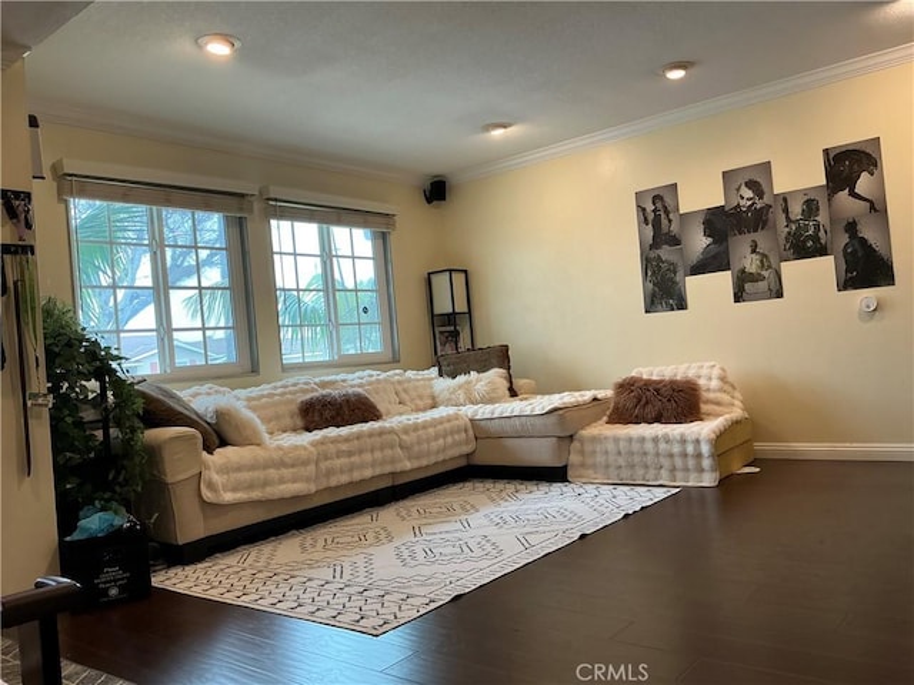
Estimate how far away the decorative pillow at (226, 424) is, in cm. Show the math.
Edge pixels: (194, 399), (268, 442)
Real span ≈ 43.1 cm
Span in pixels = √((268 − 194)² + (442 − 399)²) = 86 px
Focal length ≈ 750 px
Depth = focal length × real span / span in pixels = 750 × 43.1 / 86 = 375.9 cm
